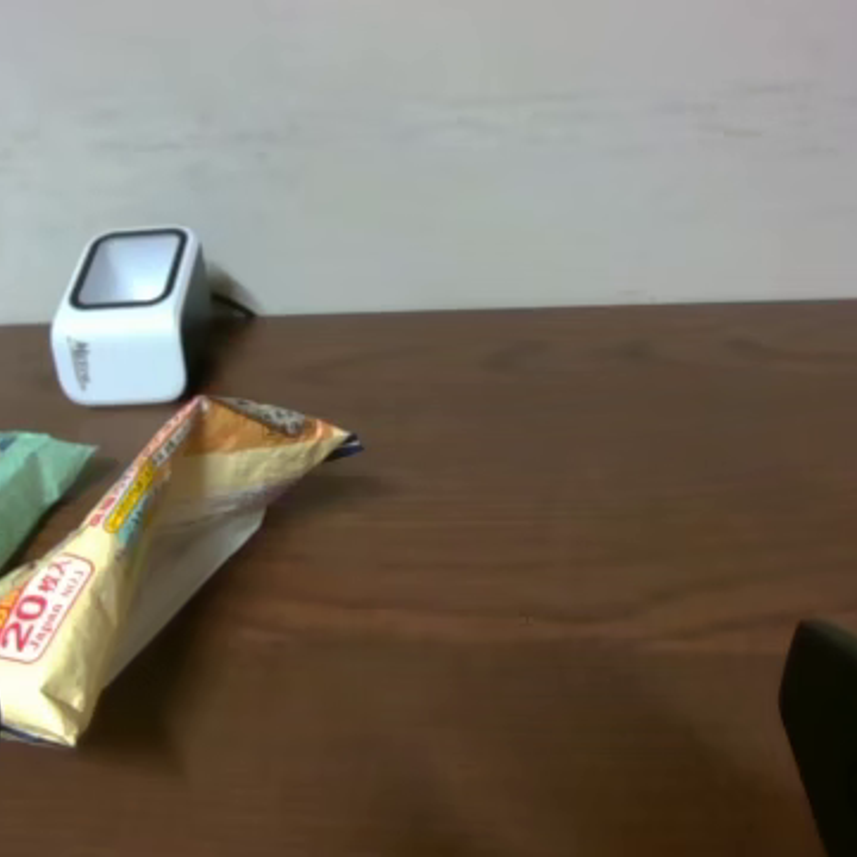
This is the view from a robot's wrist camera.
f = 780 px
> Which way does the yellow snack bag at (x=72, y=615) travel if it's shoved inward, toward the photo's middle, right or left?
Right
> Measuring sideways from the yellow snack bag at (x=72, y=615), which edge of the frame, left or right, could a ruler reach only in the longest distance?
Right
